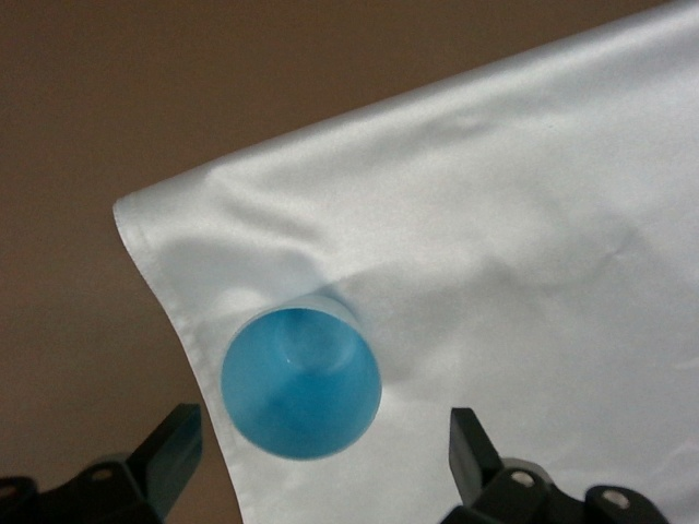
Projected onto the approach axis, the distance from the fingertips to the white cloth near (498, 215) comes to 11 cm.
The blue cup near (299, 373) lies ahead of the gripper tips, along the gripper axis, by 12 cm.
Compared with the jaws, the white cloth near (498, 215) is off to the right.
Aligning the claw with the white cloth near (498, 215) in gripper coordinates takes 10 cm to the right and 9 cm up.
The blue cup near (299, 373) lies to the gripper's left.
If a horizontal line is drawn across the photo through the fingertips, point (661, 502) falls below it.
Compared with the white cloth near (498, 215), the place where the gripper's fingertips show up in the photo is lower.
